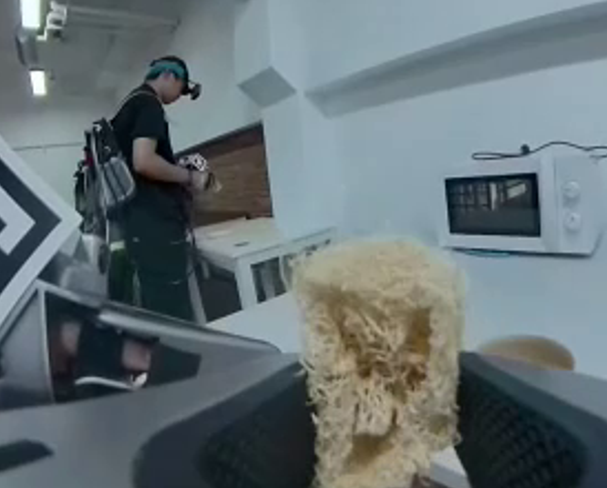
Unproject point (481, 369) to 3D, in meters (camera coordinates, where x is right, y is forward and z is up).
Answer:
(0.051, 0.089, -0.039)

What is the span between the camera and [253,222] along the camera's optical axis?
6.828 feet

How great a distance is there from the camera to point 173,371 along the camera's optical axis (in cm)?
16.6

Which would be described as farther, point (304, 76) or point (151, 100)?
point (304, 76)

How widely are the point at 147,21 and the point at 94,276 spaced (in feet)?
14.012

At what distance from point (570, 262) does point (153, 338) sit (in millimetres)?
805

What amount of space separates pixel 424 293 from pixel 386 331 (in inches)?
0.65

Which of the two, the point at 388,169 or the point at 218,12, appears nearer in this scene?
the point at 388,169

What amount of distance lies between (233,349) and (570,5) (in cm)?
126.4

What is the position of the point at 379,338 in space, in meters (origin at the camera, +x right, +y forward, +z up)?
(0.023, 0.101, -0.029)

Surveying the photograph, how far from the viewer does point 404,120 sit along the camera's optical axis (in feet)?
4.685

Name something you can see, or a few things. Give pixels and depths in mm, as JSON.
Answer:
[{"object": "scrubber", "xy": [379, 371], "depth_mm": 102}]

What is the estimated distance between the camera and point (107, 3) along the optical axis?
2.997 meters

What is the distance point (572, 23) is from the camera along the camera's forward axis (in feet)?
2.469

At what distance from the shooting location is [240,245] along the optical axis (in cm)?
148.1

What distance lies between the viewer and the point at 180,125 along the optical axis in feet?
10.894

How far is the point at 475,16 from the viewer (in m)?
0.927

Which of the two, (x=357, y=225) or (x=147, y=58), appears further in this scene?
(x=147, y=58)
